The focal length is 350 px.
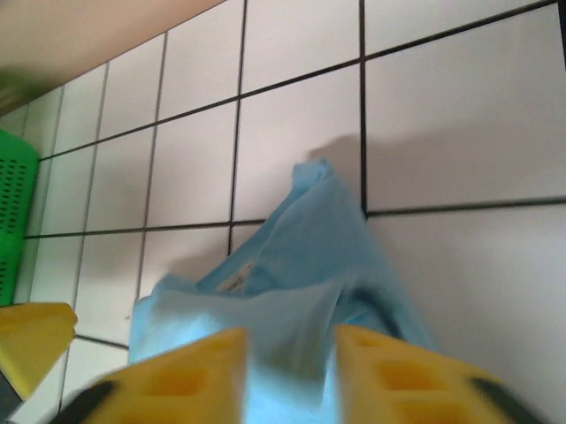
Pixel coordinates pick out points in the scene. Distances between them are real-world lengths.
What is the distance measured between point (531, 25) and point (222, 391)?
8.45 inches

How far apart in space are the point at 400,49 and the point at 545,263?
142 mm

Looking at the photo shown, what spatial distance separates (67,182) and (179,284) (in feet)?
0.76

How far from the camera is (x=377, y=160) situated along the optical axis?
20.3 cm

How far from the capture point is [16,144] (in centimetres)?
42.1

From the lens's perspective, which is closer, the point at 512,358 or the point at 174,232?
the point at 512,358

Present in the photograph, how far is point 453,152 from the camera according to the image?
181 millimetres

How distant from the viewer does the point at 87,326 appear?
1.077 ft

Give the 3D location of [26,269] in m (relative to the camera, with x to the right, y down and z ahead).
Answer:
(-0.305, 0.065, 0.413)

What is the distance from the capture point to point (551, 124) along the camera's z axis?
16.1cm

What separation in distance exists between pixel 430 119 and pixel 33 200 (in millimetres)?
465

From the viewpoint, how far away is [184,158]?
0.29 m

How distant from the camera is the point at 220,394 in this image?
0.06 metres

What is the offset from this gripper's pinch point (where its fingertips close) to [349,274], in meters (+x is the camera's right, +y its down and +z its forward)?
(0.032, -0.005, 0.082)

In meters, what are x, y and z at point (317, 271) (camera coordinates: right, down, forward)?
(0.019, 0.030, 0.190)

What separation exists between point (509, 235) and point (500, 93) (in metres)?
0.07

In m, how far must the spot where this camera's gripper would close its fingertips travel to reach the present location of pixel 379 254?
0.11

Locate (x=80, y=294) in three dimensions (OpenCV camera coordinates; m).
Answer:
(-0.201, 0.078, 0.344)

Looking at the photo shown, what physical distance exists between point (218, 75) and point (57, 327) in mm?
216

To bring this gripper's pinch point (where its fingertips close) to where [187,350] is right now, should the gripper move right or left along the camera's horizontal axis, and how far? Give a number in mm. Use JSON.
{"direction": "left", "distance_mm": 23}

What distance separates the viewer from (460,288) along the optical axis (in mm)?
169

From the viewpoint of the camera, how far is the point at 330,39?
236 mm

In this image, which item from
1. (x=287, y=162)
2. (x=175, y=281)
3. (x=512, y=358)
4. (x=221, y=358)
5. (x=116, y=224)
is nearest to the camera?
(x=221, y=358)

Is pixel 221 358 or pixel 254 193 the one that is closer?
pixel 221 358

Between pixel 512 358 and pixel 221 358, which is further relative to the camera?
pixel 512 358

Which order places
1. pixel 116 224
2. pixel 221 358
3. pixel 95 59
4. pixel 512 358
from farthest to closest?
pixel 95 59
pixel 116 224
pixel 512 358
pixel 221 358

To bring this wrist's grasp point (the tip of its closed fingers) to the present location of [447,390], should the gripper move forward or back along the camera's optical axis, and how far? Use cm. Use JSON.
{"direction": "back", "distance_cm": 3.4}
